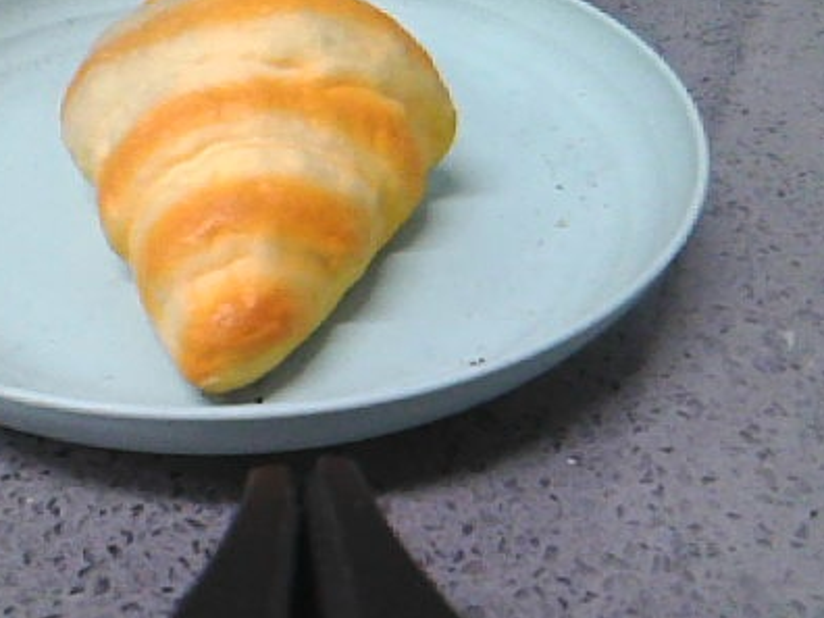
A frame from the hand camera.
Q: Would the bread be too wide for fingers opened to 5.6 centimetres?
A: yep
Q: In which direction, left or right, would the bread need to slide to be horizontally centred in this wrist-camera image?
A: right
